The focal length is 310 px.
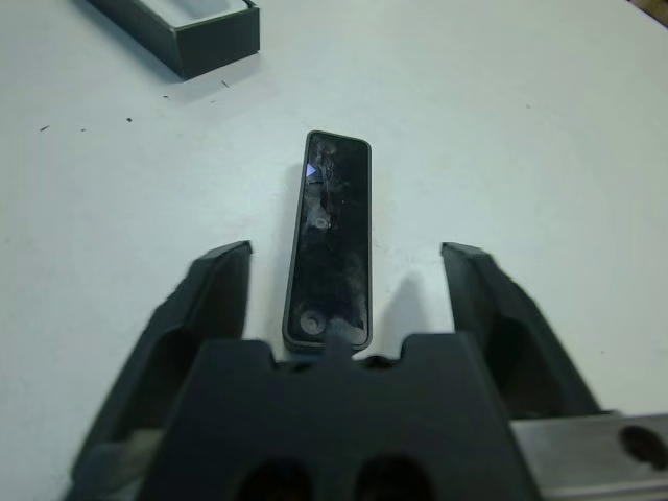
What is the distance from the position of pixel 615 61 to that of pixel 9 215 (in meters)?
0.438

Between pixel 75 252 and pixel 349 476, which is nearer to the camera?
pixel 349 476

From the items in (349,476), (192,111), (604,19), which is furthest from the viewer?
(604,19)

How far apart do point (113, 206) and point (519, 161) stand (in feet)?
0.673

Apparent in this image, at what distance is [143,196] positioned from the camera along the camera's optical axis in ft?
0.413

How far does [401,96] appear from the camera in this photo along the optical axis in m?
0.187

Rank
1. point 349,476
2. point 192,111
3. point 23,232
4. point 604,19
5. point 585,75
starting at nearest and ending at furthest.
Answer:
point 349,476
point 23,232
point 192,111
point 585,75
point 604,19

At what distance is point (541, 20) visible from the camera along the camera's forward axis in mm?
276

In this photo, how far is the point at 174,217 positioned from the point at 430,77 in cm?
17.9

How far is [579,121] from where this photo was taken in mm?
211

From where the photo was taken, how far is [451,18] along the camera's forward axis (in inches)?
9.59

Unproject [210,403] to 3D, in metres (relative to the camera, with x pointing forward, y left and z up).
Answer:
(0.052, 0.023, -0.023)

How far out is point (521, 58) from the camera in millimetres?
235

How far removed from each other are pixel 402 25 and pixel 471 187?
149 millimetres

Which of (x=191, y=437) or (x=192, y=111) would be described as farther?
(x=192, y=111)

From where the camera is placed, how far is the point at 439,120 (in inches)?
7.21

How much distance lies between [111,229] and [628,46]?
463 mm

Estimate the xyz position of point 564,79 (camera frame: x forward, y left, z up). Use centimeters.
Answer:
(23.4, -16.8, 14.4)

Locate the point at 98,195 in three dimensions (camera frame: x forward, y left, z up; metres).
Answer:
(0.122, 0.098, 0.029)

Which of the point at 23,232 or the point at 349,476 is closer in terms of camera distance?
the point at 349,476

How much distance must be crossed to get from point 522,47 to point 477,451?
12.16 inches

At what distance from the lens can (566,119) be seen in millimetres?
209

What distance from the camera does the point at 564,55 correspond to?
253 mm
